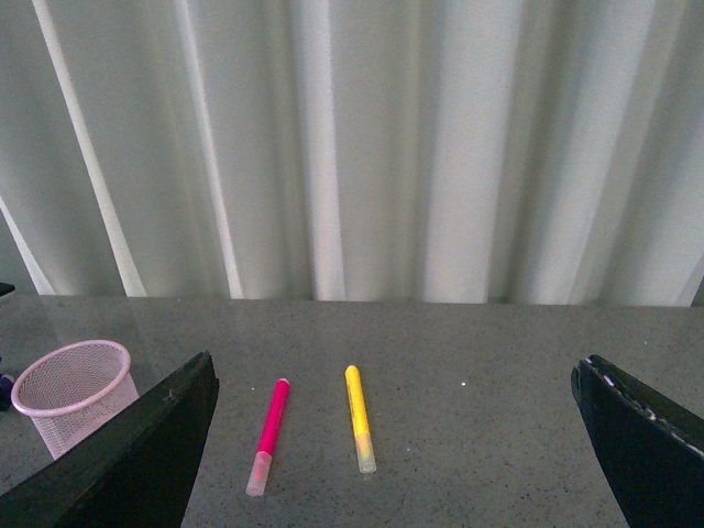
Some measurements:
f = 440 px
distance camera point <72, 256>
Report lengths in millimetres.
Depth: 666mm.
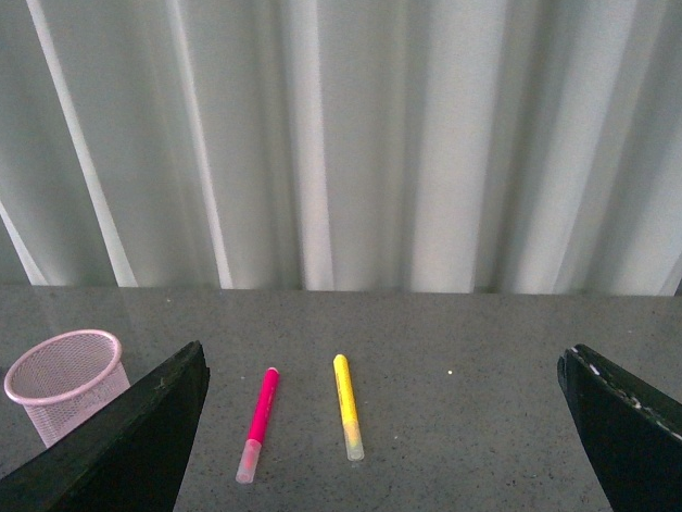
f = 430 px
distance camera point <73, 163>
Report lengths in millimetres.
Depth: 611mm.
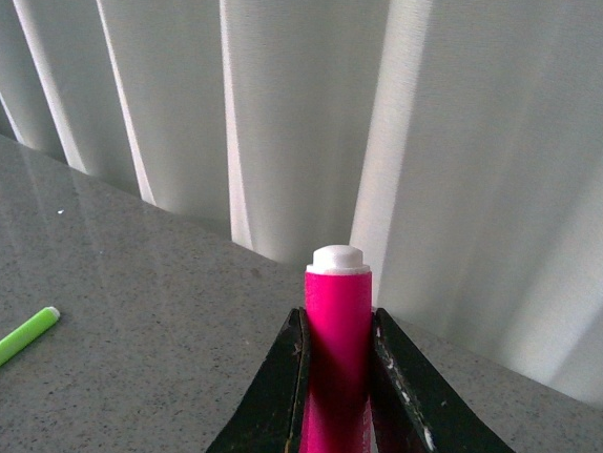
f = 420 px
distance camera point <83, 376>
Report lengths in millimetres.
Depth: 321mm.
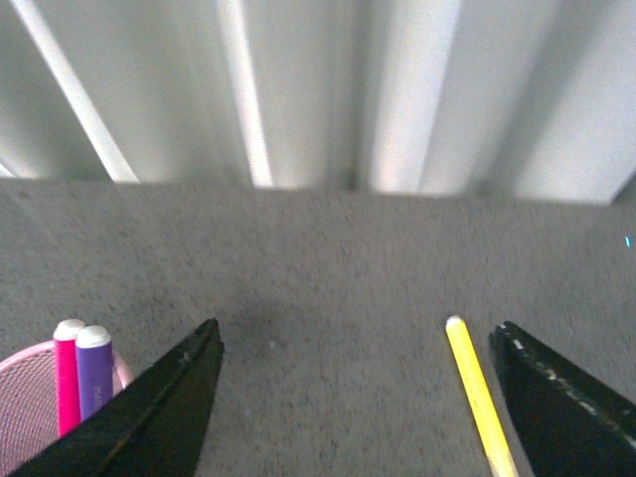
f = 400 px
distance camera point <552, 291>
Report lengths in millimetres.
Depth: 332mm.
